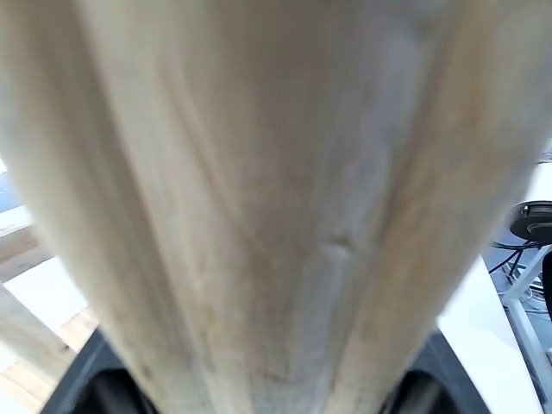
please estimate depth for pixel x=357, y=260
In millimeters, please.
47 millimeters

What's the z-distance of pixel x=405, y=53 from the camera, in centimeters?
3.8 centimeters

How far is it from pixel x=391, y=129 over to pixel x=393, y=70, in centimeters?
0.8 centimeters

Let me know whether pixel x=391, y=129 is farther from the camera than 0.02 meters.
yes

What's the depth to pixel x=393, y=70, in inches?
1.5 inches

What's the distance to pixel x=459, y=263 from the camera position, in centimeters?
4.8 centimeters

